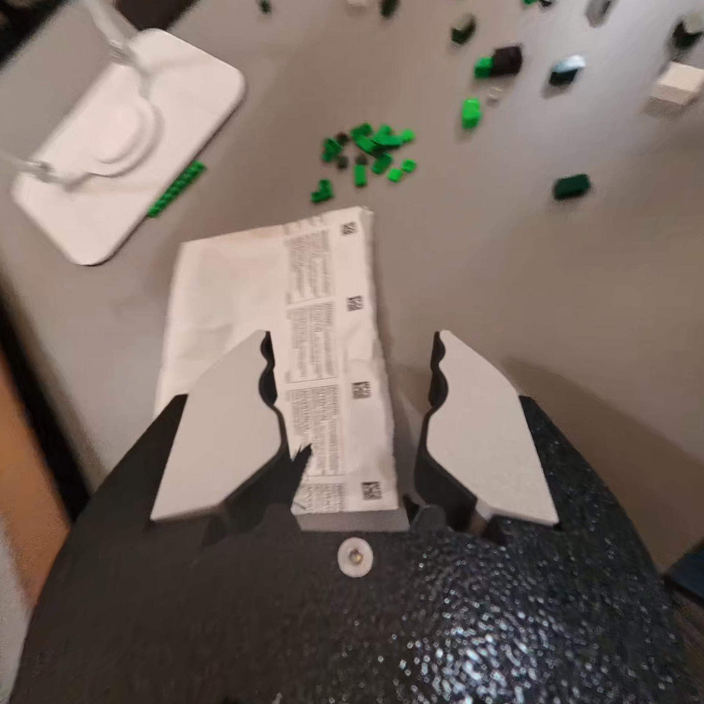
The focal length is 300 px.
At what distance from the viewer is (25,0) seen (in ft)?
5.901

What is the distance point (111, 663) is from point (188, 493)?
2.7 cm

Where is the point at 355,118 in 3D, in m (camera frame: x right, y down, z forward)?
(0.002, -0.185, 0.234)

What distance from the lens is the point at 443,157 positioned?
0.692ft

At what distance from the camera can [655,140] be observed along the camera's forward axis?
0.182 metres

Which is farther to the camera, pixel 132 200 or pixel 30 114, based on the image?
pixel 30 114

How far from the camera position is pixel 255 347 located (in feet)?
0.362

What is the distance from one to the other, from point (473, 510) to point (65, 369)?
0.326 meters

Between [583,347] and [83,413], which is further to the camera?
[83,413]

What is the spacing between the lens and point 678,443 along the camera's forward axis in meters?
0.152

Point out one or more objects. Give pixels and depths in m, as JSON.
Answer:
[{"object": "white printed paper packet", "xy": [266, 304], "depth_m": 0.211}]

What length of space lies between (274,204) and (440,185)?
0.417 feet

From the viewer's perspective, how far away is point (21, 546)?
0.173 m

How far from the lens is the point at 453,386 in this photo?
0.093 m

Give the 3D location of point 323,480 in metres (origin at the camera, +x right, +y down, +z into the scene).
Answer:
(-0.017, 0.076, 0.175)

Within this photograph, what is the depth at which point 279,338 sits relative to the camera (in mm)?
203

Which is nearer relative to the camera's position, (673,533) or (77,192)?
(673,533)

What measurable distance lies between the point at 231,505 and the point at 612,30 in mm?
350
